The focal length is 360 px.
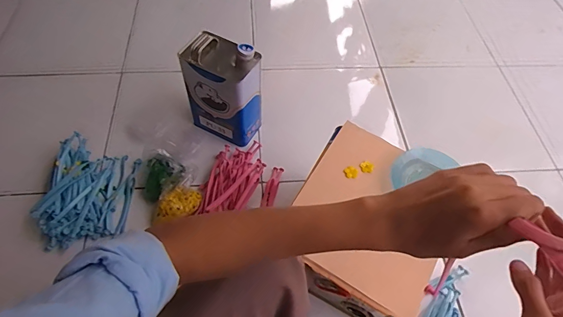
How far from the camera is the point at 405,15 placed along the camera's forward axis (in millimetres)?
1155

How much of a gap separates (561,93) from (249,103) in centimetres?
93.2

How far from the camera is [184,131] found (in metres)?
0.922

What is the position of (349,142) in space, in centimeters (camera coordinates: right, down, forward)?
(12.3, -2.8, 64.7)

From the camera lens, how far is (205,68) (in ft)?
2.569

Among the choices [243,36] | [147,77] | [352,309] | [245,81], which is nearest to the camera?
[352,309]

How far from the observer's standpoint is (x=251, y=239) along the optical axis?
0.323 m

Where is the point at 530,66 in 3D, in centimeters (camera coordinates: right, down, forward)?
(77.7, -28.8, 111.9)

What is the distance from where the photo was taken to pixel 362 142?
642 mm

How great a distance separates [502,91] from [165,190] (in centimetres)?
100.7

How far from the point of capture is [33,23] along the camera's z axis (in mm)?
1082

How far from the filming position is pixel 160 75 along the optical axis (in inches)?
39.69

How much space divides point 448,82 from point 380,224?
96.4 centimetres

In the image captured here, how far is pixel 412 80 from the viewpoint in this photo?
1.112 metres

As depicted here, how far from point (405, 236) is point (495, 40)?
3.747ft

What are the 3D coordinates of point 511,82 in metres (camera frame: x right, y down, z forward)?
(0.699, -0.231, 1.092)

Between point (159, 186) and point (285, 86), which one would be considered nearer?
point (159, 186)

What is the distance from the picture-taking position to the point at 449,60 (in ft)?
3.731

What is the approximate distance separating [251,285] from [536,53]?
1250 millimetres

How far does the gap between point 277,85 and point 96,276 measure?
3.116 ft

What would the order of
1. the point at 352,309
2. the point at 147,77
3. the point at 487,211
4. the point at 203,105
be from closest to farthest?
the point at 487,211 < the point at 352,309 < the point at 203,105 < the point at 147,77

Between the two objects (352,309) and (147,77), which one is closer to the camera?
(352,309)
